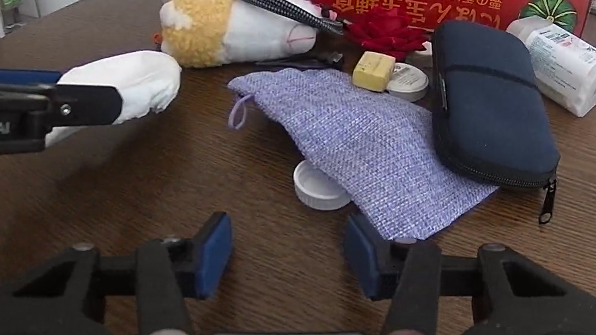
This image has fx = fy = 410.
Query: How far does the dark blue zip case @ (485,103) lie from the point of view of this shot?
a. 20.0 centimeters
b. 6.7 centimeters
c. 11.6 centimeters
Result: a
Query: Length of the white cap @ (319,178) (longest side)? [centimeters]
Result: 2.8 centimeters
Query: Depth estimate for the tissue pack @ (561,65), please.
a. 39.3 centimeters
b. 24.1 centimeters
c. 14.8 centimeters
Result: b
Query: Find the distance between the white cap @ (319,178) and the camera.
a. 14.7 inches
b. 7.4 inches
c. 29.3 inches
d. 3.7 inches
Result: b
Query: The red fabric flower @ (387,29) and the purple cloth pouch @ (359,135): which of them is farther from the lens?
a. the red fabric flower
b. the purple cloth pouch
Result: a
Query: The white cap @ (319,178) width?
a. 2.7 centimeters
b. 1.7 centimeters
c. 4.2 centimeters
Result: b
